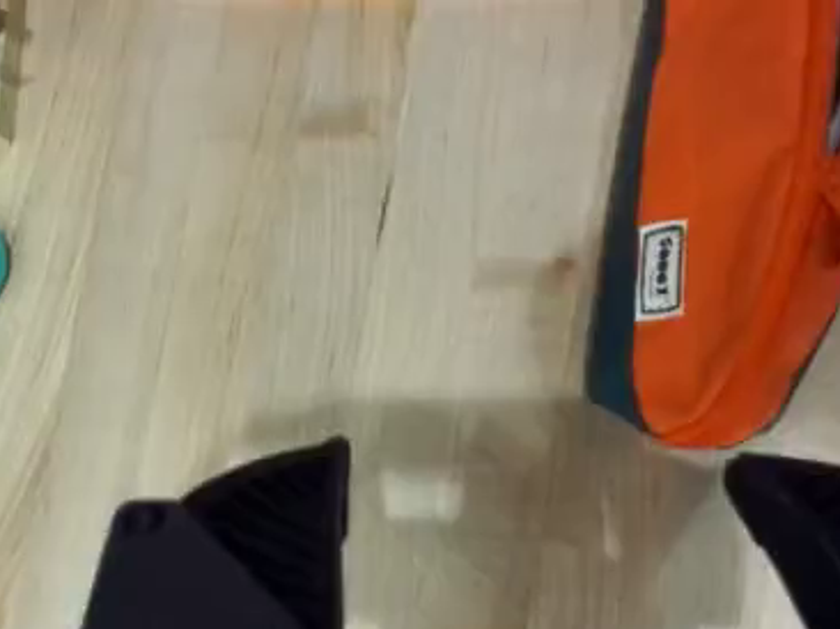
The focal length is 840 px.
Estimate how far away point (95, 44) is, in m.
0.411
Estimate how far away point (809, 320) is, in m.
0.298
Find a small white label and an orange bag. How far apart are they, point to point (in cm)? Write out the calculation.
Small white label: pixel (662, 237), depth ≈ 32.3 cm
Orange bag: pixel (749, 216), depth ≈ 29.3 cm
Gap across the image ≈ 2.0 cm
Depth gap = 32.3 - 29.3 = 3.0 cm
Total distance = sqrt(gap across the image^2 + depth gap^2) = sqrt(2.0^2 + 3.0^2) = 3.6 cm
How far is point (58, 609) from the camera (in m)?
0.383
